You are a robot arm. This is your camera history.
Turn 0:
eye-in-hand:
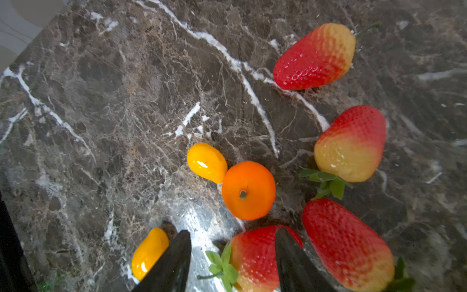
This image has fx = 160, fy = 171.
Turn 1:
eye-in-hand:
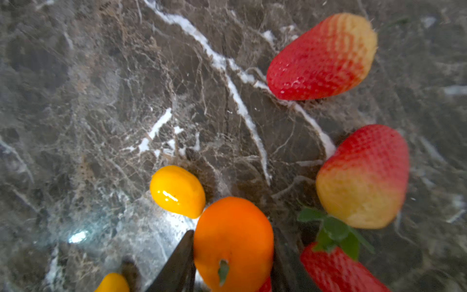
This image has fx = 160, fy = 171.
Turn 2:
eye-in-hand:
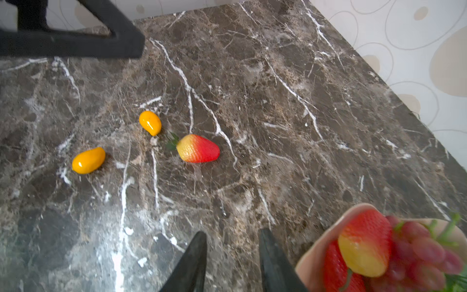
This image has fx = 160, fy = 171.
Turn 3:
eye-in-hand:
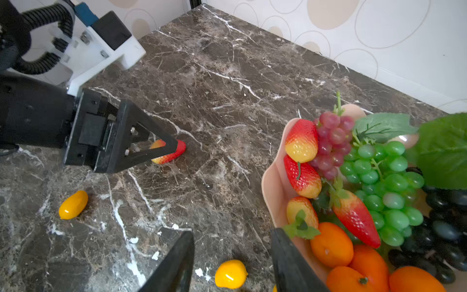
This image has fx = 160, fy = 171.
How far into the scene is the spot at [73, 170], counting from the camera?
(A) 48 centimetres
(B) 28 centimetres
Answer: (B)
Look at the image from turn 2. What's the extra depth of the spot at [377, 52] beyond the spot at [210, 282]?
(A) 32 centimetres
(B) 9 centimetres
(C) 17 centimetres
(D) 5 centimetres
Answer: (C)
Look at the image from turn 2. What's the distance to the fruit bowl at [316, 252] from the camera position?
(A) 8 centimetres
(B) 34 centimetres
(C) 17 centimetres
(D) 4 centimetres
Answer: (C)
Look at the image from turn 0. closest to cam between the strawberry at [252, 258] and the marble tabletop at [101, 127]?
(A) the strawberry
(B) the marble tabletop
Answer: (A)
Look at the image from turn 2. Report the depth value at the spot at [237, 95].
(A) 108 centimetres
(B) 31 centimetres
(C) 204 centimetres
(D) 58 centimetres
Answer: (B)
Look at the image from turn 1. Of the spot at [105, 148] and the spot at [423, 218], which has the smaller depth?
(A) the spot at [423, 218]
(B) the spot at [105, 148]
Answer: (A)
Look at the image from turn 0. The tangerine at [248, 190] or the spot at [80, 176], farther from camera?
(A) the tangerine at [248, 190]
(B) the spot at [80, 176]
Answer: (B)
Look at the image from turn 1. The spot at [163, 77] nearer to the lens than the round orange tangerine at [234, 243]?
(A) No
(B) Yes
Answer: (A)
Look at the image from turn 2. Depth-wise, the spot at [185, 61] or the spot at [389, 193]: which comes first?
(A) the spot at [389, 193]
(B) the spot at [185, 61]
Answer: (A)
